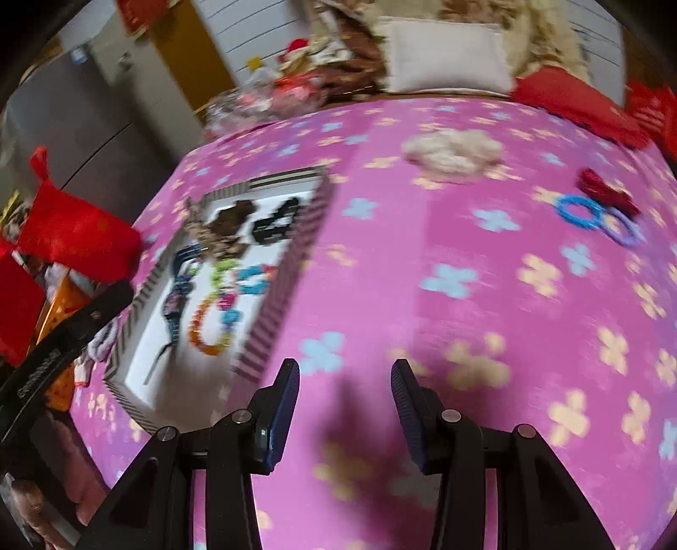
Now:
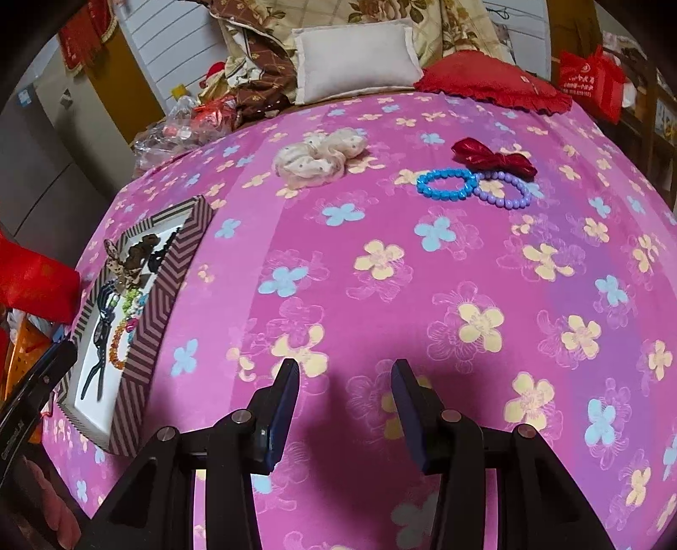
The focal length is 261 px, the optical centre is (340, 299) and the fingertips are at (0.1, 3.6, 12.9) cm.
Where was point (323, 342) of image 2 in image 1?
[506, 352]
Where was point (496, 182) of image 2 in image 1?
[612, 218]
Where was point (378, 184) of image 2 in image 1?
[522, 197]
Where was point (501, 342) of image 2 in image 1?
[627, 366]
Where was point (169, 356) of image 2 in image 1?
[294, 348]
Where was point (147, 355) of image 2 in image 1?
[263, 344]
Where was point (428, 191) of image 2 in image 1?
[567, 215]
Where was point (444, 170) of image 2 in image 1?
[574, 196]
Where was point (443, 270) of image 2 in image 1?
[589, 296]
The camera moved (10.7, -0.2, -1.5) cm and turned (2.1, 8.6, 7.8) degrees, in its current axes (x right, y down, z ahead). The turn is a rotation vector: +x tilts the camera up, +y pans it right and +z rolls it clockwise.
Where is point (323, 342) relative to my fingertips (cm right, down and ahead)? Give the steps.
Same point in image 1: (506, 352)
Lens distortion: too large to triangulate
Estimated depth ≈ 18.7 cm
Right of the camera = (x − centre x) × depth / focal length = (323 − 340) × 18.7 / 261 = -1.2 cm
Down from the camera = (y − centre y) × depth / focal length = (342 − 299) × 18.7 / 261 = 3.1 cm
Offset = (right, down, depth) − fingertips = (-1.2, 3.1, 18.7) − (0.1, 3.6, 12.9) = (-1.3, -0.5, 5.8) cm
Between the fingers? no
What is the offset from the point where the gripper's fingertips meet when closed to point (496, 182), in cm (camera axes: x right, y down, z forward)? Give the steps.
Same point in image 1: (612, 218)
Lens distortion: too large to triangulate
Estimated depth ≈ 23.6 cm
Right of the camera ≈ 17.6 cm
Down from the camera ≈ -13.3 cm
Offset = (right, down, depth) − fingertips = (17.6, -13.3, 23.6) − (0.1, 3.6, 12.9) = (17.5, -16.9, 10.7) cm
Between the fingers? no
